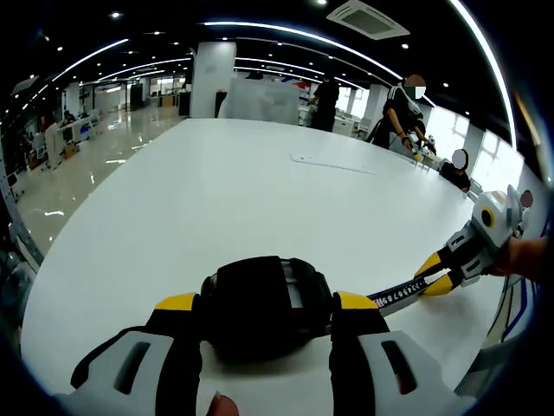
Report the depth value at the spot at (164, 107). (Unit: centimeters) Tell me briefly.
Answer:
412.8 centimetres from the camera.
What's the distance from my viewpoint to the spot at (130, 274) (centimeters)? Answer in a sentence.
Answer:
The depth is 14.2 centimetres.
What's the camera depth reading for the spot at (154, 105) (centimeters)? Tell me briefly.
Answer:
Somewhere near 403.7 centimetres.
